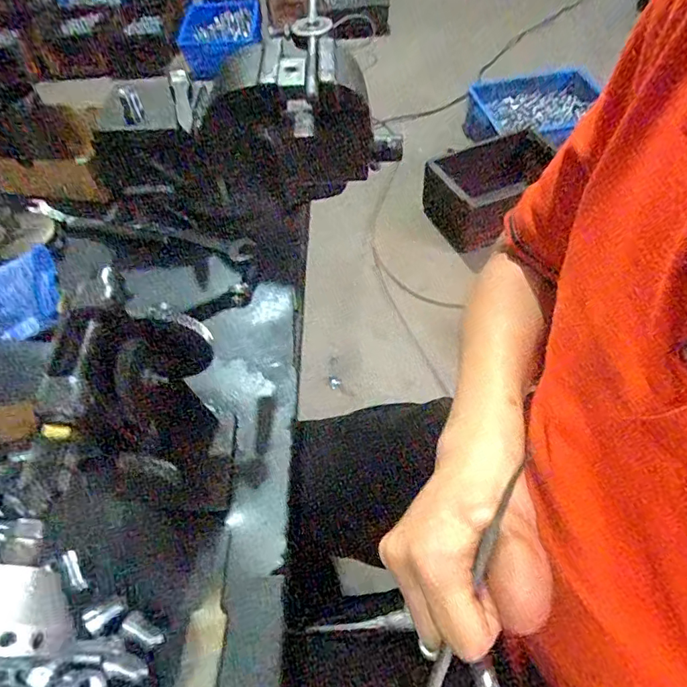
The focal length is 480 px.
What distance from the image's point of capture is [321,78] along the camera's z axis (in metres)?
0.459

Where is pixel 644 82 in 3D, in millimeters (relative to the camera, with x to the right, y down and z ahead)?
(150, -131, 241)

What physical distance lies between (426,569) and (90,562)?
25.0 centimetres

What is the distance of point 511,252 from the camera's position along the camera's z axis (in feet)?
1.225

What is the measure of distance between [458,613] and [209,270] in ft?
1.396

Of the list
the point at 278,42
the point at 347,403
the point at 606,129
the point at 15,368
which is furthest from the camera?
the point at 347,403

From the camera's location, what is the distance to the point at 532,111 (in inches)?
64.45

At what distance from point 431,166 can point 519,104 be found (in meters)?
0.519

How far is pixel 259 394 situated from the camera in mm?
432

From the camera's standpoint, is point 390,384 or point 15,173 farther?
point 390,384

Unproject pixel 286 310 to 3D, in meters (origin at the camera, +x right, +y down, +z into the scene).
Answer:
(-0.059, -0.034, 0.502)

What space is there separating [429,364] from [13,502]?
0.971 m

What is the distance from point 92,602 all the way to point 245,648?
0.107 meters

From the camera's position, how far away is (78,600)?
322 millimetres

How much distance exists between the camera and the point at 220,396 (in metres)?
0.424

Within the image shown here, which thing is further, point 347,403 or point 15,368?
point 347,403

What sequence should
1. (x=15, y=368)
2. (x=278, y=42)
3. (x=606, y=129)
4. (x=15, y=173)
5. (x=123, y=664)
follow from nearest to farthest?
(x=606, y=129), (x=123, y=664), (x=15, y=368), (x=278, y=42), (x=15, y=173)

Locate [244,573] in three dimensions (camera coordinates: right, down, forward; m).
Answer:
(-0.070, 0.163, 0.341)

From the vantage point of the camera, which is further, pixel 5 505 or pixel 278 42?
pixel 278 42

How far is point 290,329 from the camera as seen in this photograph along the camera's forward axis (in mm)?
489

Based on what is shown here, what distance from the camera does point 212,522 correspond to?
0.363m

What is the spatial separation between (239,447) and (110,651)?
0.514 feet

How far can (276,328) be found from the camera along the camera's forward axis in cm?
48.5
